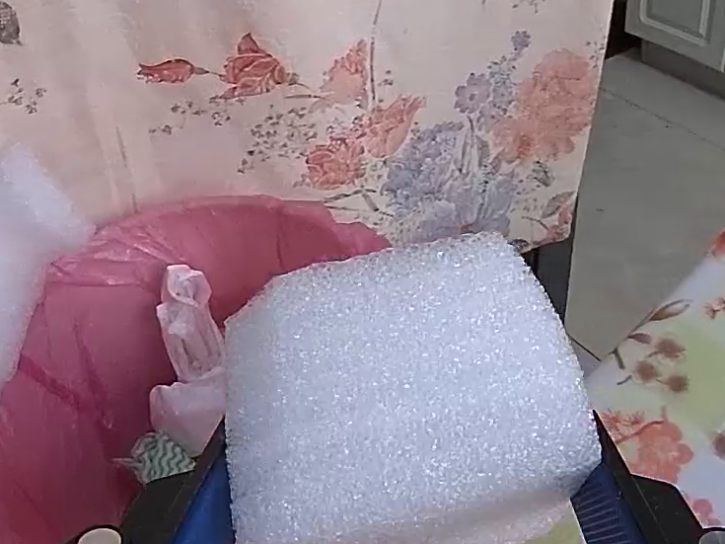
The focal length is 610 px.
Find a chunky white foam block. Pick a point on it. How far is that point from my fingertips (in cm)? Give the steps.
Where the fingertips would meet: pixel (415, 443), depth ≈ 12.9 cm
Chunky white foam block: pixel (408, 418), depth ≈ 9.5 cm
Forward = object depth - fingertip depth = 9.5 - 12.9 = -3.4 cm
Right of the fingertips ≈ -0.1 cm
Down from the fingertips ≈ -1.4 cm
Distance = √(forward² + right² + down²) = √((-3.4)² + (-0.1)² + (-1.4)²) = 3.7 cm
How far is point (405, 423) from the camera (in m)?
0.10
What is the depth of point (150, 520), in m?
0.08
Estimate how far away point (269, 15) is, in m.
0.34
